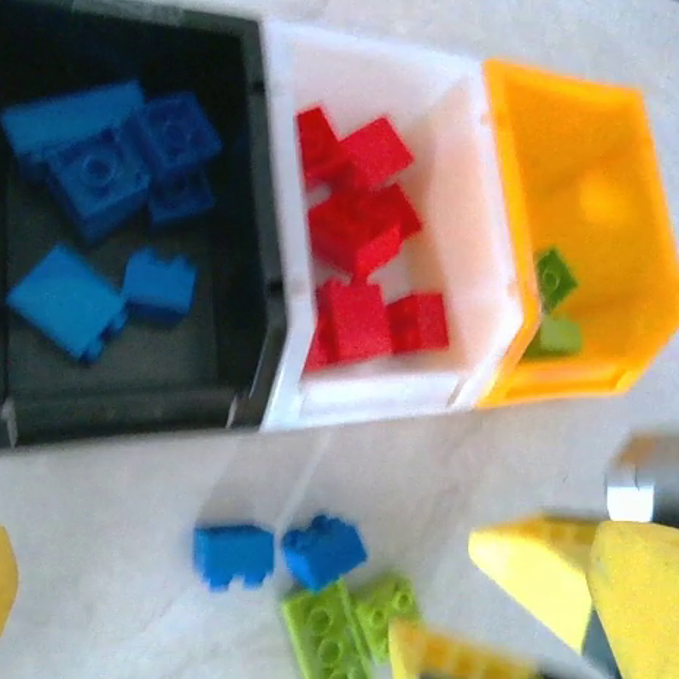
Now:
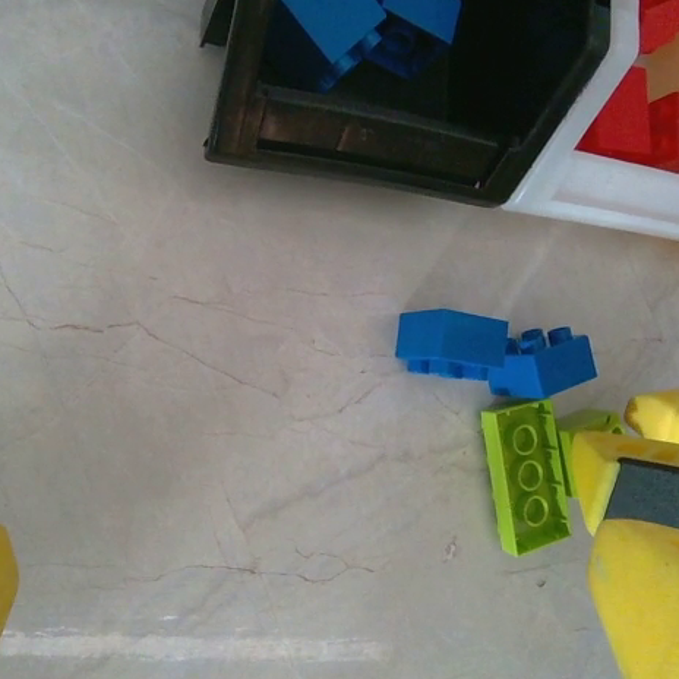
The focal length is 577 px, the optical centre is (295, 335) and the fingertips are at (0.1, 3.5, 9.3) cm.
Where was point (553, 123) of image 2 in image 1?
[271, 374]
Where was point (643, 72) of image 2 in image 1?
[376, 287]
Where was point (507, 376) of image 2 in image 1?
[294, 568]
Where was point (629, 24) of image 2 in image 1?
[305, 303]
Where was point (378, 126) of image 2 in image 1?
[121, 404]
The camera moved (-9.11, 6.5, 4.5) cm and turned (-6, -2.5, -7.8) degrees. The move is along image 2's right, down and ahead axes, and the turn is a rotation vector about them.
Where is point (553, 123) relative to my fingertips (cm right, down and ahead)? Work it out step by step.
Match in image 1: (271, 374)
Lens distortion: small
With the camera's turn undone = (271, 374) rotated by (6, 2.5, 7.8) degrees = (295, 312)
Shift in x = 295 - 553 = -258 px
Pixels from centre = 295 - 295 = 0 px
Depth = (focal length * move right - pixels from centre * move ahead) / shift = (577 * (-9.11) - 0 * 4.5) / (-258) = (-5256.47 - 0) / (-258) = -5256.47 / (-258) = 20.4 cm
Right of the camera = (x - centre x) * depth / focal length = (553 - 295) * 20.4 / 577 = 9.1 cm
Down from the camera = (y - centre y) * depth / focal length = (123 - 335) * 20.4 / 577 = -7.5 cm
From the fingertips = (right, down, depth) - fingertips = (9.1, -7.5, 20.4) - (0.1, 3.5, 9.3) = (9.0, -11.0, 11.1) cm
Between the fingers? no
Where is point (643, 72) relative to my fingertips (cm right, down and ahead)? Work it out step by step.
Match in image 1: (376, 287)
Lens distortion: small
With the camera's turn undone = (376, 287) rotated by (6, 2.5, 7.8) degrees = (413, 238)
Shift in x = 413 - 643 = -230 px
Pixels from centre = 413 - 295 = 118 px
Depth = (focal length * move right - pixels from centre * move ahead) / shift = (577 * (-9.11) - 118 * 4.5) / (-230) = (-5256.47 - 531) / (-230) = -5787.47 / (-230) = 25.2 cm
Right of the camera ~ 15.4 cm
Down from the camera ~ -11.7 cm
From the fingertips = (right, down, depth) - fingertips = (15.4, -11.7, 25.2) - (0.1, 3.5, 9.3) = (15.3, -15.2, 15.9) cm
Between the fingers? no
